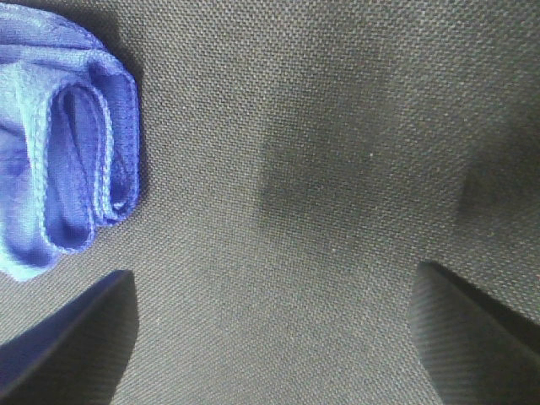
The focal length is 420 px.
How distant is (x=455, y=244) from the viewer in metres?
0.146

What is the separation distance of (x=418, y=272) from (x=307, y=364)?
88 mm

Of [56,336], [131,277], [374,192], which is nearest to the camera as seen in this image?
[56,336]

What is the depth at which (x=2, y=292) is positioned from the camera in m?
0.239

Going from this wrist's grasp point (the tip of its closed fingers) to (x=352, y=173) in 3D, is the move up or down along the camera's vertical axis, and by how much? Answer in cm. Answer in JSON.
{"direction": "up", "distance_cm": 3.7}

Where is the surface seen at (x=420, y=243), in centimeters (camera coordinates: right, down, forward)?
(5.3, 2.0, 15.1)

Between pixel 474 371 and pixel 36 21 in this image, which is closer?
pixel 474 371

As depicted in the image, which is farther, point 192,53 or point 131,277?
point 192,53

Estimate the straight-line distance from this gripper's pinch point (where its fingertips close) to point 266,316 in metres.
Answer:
0.066

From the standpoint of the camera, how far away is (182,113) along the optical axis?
168 mm

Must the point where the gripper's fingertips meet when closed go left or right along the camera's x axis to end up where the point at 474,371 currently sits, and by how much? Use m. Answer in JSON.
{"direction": "right", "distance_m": 0.042}

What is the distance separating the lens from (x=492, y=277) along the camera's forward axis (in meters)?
0.145

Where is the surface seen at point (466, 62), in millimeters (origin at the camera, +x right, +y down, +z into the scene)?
(60, -38, 131)

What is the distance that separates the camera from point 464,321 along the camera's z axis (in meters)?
0.092

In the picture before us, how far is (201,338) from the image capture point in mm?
197

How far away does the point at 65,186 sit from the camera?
0.521 feet

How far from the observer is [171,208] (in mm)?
183

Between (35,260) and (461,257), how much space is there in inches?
6.19

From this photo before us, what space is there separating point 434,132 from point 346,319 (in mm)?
80

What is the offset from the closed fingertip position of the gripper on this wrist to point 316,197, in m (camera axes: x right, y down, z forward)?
(0.017, -0.028, 0.039)

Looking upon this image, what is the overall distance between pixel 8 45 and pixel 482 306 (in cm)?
18.8

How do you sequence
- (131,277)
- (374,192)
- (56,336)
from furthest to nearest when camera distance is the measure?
1. (374,192)
2. (131,277)
3. (56,336)

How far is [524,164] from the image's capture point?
0.133 m

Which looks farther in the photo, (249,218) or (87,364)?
(249,218)

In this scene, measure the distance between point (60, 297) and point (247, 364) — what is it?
0.351 ft

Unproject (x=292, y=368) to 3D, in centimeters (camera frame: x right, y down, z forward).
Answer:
(1.0, 7.8, 18.4)

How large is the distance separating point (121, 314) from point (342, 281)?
8.7cm
